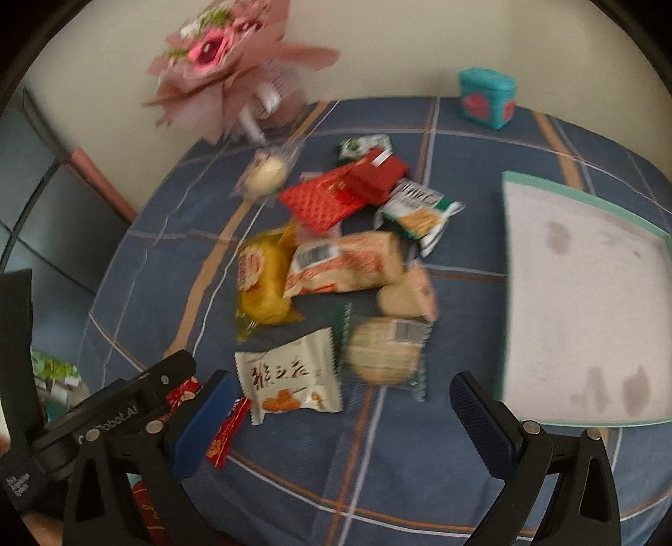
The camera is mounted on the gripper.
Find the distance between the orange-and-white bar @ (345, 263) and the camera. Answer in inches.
7.8 inches
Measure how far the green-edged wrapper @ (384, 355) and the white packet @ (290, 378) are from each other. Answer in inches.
2.9 inches
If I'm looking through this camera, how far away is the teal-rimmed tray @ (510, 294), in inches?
6.4 inches
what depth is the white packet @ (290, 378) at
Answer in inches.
7.3 inches
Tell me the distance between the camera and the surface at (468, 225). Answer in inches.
8.7 inches
